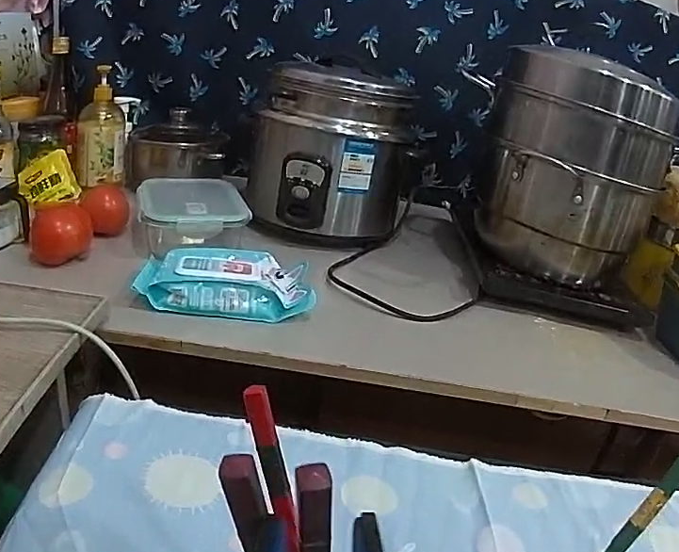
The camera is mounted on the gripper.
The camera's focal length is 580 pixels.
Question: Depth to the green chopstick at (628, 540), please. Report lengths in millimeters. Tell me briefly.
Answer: The green chopstick at (628, 540) sits 208mm from the camera.

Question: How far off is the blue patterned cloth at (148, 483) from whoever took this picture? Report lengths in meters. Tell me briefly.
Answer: The blue patterned cloth at (148, 483) has a depth from the camera of 0.40m.

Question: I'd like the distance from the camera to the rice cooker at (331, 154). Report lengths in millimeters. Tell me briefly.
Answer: The z-distance from the camera to the rice cooker at (331, 154) is 800mm.

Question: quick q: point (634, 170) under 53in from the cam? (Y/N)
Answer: Y

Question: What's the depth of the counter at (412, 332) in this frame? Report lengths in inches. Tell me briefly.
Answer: Along the camera's viewing axis, the counter at (412, 332) is 26in out.

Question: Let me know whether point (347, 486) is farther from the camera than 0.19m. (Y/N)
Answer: Y

